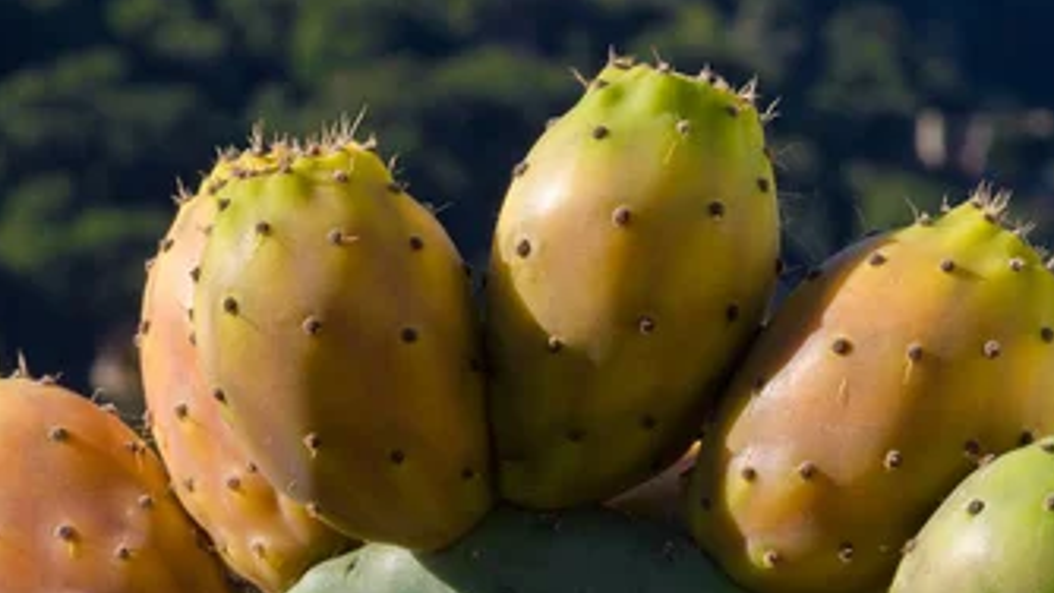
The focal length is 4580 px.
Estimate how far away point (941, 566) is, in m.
0.753
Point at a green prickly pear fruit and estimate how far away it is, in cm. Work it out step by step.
Pixel: (626, 282)
Opposite edges: (550, 506), (692, 77)
Apparent size = sqrt((692 - 550)^2 + (506 - 77)^2) = 452 px
Physical size ≈ 7.8 cm
Depth = focal length * physical size / apparent size = 4580 * 7.8 / 452 = 79.0 cm
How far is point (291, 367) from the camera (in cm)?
78.2
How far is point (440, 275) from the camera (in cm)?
79.7
